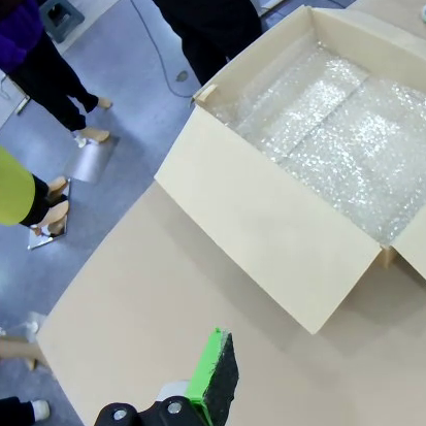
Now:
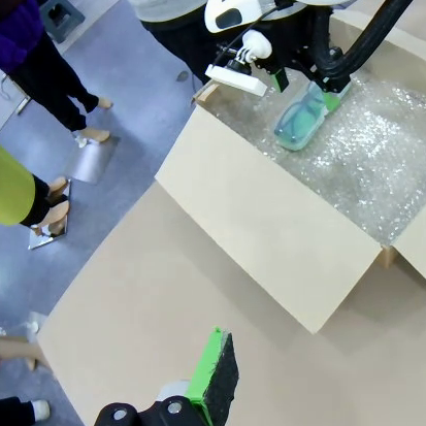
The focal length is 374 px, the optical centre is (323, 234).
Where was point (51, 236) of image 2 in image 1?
[50, 236]
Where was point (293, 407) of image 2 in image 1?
[292, 408]
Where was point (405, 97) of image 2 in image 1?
[405, 96]
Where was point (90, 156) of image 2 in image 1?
[89, 156]
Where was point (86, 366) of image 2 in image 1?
[85, 366]
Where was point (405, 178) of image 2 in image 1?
[405, 178]
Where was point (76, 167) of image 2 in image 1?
[76, 167]
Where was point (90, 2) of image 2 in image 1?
[90, 2]
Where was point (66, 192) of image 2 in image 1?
[66, 192]
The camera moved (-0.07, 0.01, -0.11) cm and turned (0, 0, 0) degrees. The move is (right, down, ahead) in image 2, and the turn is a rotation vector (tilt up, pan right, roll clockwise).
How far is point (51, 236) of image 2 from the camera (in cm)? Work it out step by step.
Match in image 1: (50, 236)
Lens distortion: too large to triangulate
Depth ~ 166.7 cm
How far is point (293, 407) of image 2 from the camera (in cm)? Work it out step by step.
Match in image 1: (292, 408)
Lens distortion: too large to triangulate
Depth ~ 44.9 cm
